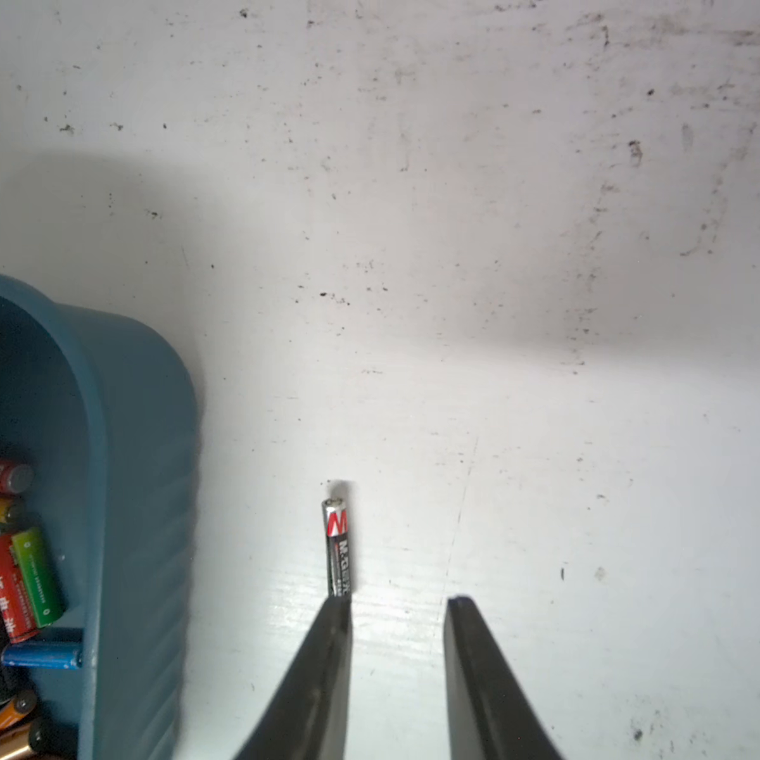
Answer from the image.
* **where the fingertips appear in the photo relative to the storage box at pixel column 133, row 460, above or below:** Below.
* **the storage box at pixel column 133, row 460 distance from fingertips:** 9.8 cm.
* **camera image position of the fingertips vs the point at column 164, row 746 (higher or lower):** Higher.
